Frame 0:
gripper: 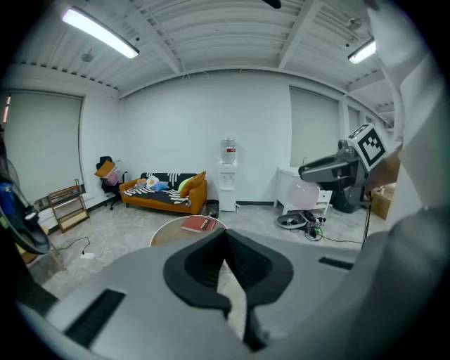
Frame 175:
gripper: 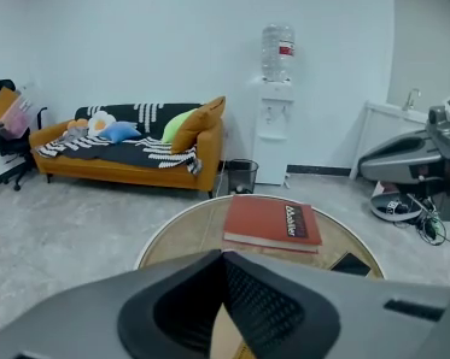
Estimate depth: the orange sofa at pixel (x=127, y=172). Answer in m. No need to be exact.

1.2 metres

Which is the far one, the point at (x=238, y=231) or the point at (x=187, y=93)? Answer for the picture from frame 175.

the point at (x=187, y=93)

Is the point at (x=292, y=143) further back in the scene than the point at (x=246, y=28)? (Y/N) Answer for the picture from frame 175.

Y

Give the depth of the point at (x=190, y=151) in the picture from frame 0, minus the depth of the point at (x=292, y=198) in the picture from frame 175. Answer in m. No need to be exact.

0.6 metres

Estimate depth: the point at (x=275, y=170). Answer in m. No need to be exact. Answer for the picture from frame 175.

1.5 metres

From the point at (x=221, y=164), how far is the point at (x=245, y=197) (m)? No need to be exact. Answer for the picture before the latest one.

0.9 metres

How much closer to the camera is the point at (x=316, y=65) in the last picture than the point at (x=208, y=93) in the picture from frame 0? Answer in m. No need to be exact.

0.4 metres

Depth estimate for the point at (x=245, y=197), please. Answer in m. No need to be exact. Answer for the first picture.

2.2 metres

